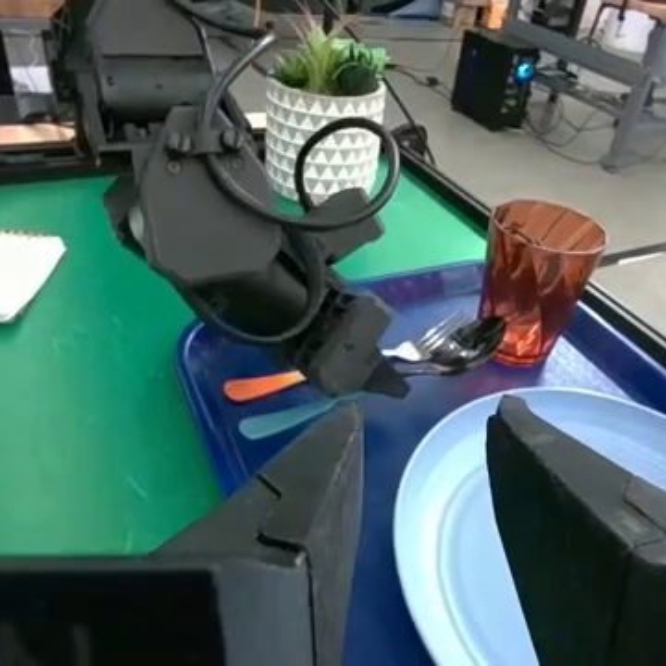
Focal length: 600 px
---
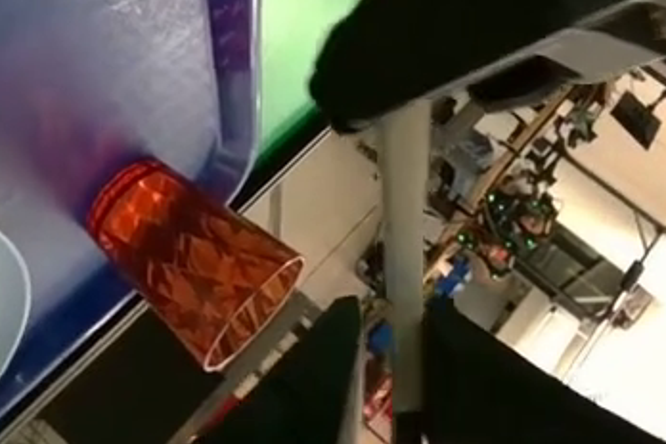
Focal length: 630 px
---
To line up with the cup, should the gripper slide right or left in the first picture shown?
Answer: Right.
